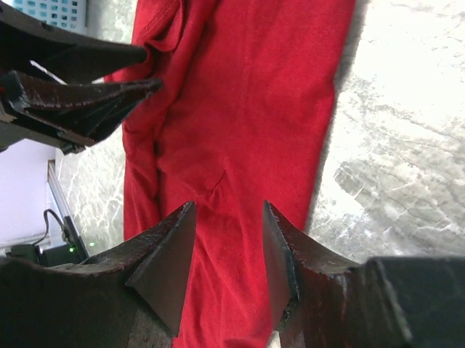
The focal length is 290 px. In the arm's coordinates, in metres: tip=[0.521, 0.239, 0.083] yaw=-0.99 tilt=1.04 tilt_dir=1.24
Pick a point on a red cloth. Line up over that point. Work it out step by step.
Red cloth: at (228, 141)
Where the gripper would land: (291, 193)
Offset right in the image ≈ -0.061 m
Offset up in the image ≈ 0.033 m
Image right, in the arm's axes = (cos(yaw), sin(yaw)) = (cos(-0.99), sin(-0.99)) = (0.549, -0.836)
Image up, in the arm's axes = (-sin(yaw), cos(yaw)) = (0.836, 0.549)
Move = offset right · image right + offset up · image up = -0.061 · (0.549, -0.836) + 0.033 · (0.836, 0.549) = (-0.006, 0.069) m
Goal = tip + move = (0.521, 0.239) + (-0.006, 0.069) = (0.515, 0.308) m
Distance to move = √((-0.006)² + 0.069²) = 0.069 m
Lined up already (within 0.02 m)? 0.069 ≥ 0.02, so no
